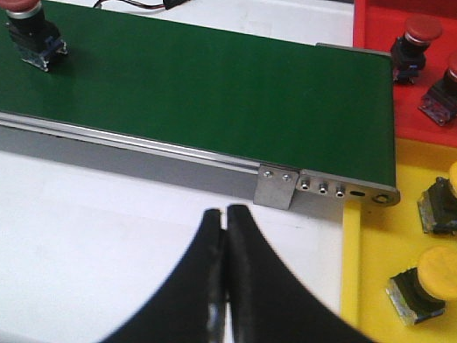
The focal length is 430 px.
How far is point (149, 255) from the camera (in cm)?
37.7
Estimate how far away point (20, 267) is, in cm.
36.8
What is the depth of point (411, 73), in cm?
48.2
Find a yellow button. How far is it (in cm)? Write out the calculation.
Location: (446, 275)
Opposite edges: (446, 247), (446, 300)
Apparent size = 300 - 247 = 53 px
Actual size ≈ 3.6 cm
Distance from the camera = focal length · actual size / apparent size = 430 · 3.6 / 53 = 29.2 cm
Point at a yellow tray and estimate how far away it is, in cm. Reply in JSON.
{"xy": [385, 241], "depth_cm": 38.8}
